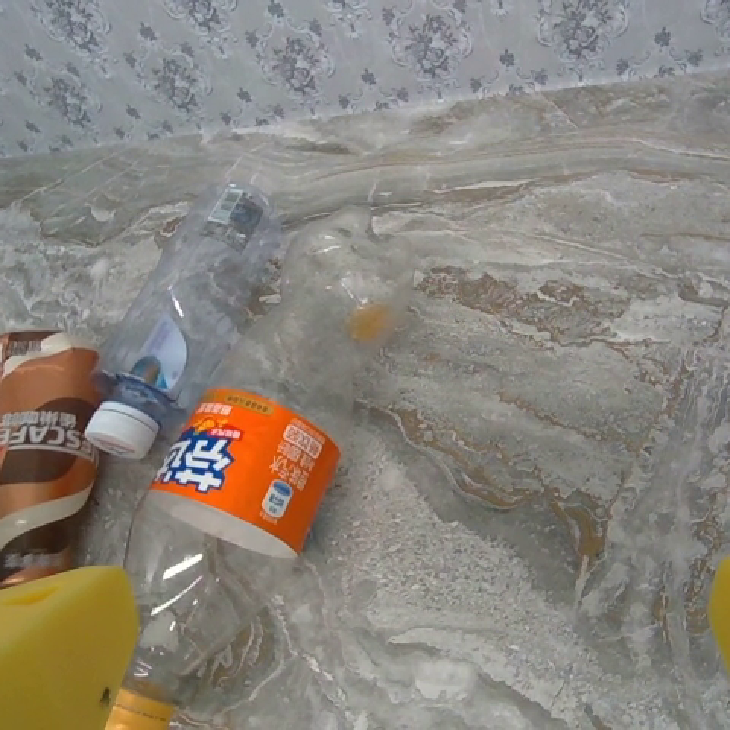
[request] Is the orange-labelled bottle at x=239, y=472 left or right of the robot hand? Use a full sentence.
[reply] The orange-labelled bottle at x=239, y=472 lies to the gripper's left.
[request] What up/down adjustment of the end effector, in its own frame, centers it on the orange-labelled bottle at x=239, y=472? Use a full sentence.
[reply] In the gripper frame, the vertical correction needed to align with the orange-labelled bottle at x=239, y=472 is 6.6cm down.
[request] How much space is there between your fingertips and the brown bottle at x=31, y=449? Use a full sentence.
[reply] The gap from the gripper tips to the brown bottle at x=31, y=449 is around 26.8cm.
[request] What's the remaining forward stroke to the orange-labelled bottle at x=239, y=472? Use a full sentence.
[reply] Counting only the direction the gripper points, the orange-labelled bottle at x=239, y=472 is ahead of the jaw tips by 12.4cm.
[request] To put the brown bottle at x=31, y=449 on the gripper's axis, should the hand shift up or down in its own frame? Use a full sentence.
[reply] In the gripper's frame, pointing straight at the brown bottle at x=31, y=449 requires the gripper to move down.
